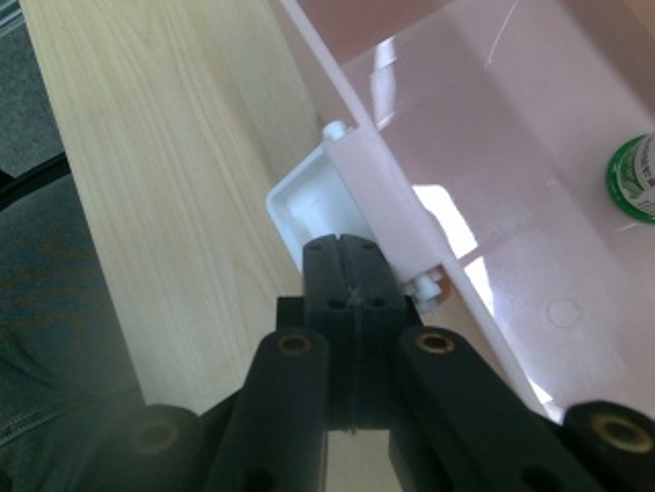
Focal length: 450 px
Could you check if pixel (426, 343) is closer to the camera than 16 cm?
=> yes
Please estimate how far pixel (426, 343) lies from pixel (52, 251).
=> roughly 0.334 m
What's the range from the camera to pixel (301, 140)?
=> 0.229 m, roughly.
